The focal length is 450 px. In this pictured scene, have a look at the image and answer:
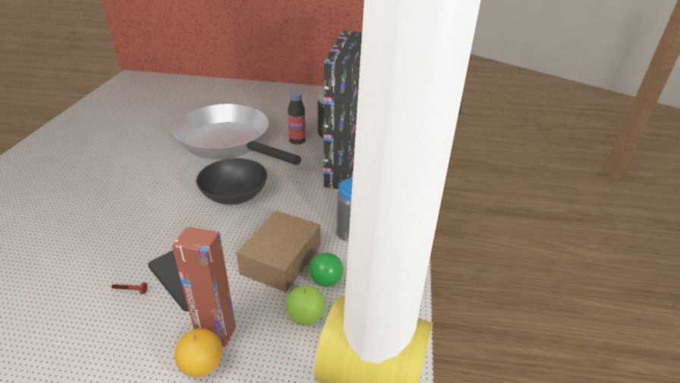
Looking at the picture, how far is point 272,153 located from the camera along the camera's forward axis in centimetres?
102.6

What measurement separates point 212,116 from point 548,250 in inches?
58.98

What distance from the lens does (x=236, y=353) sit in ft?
2.203

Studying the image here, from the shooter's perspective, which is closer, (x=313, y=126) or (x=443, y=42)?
(x=443, y=42)

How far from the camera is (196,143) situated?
1.154 metres

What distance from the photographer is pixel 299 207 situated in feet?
3.138

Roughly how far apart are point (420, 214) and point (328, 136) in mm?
638

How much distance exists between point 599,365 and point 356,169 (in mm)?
1565

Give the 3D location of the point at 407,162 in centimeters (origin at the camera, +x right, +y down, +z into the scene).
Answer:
(4.3, -1.9, 29.2)

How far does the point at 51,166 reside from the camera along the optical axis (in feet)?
3.472

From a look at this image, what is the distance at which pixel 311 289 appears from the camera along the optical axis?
70.4 cm

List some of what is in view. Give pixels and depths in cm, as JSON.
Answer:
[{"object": "bottle", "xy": [296, 118], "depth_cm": 112.5}, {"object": "box", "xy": [205, 281], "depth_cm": 59.9}, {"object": "bowl", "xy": [231, 180], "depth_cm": 101.7}]

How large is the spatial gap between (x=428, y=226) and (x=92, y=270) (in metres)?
0.691

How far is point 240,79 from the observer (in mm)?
1503

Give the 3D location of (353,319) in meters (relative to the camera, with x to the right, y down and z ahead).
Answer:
(0.012, 0.111, 0.394)

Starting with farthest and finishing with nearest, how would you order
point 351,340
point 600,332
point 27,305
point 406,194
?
point 600,332 > point 27,305 > point 351,340 > point 406,194

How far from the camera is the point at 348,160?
0.964 meters
